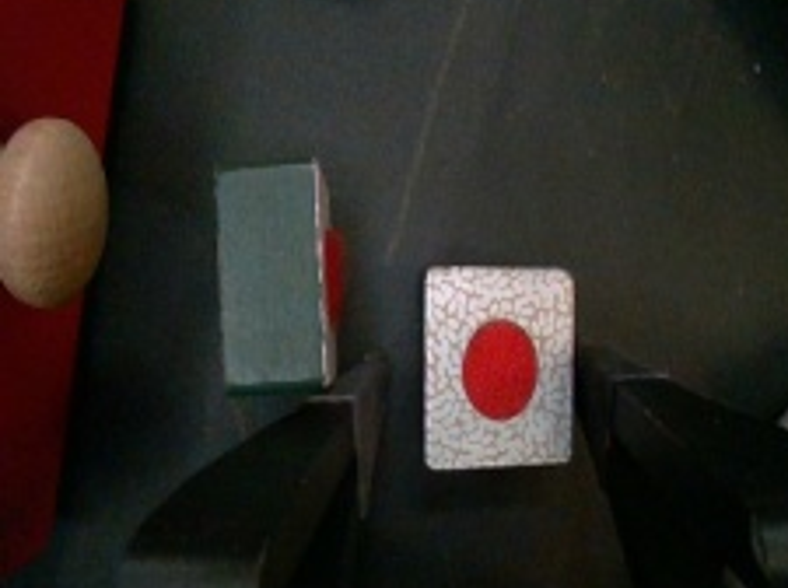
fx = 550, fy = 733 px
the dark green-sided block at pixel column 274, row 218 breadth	0.9 in
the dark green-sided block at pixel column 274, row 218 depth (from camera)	4.7 in
